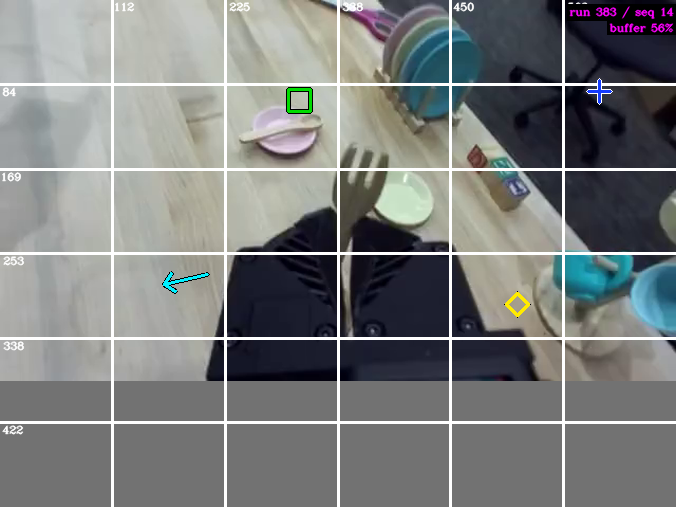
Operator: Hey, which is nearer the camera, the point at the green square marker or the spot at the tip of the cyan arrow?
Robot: The spot at the tip of the cyan arrow.
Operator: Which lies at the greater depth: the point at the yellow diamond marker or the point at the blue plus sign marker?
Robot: The point at the blue plus sign marker.
